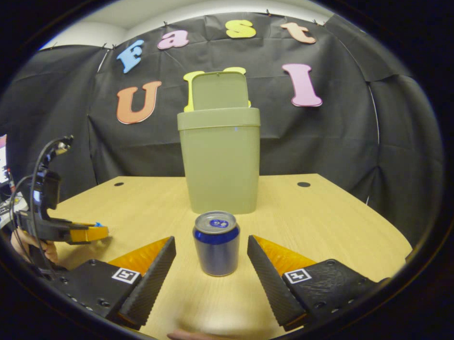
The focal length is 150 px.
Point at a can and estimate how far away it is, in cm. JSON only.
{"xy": [217, 228], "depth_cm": 16.3}
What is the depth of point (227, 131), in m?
0.33
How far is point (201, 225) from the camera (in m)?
0.17
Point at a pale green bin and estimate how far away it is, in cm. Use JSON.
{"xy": [219, 130], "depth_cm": 33.5}
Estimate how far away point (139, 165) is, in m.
0.85
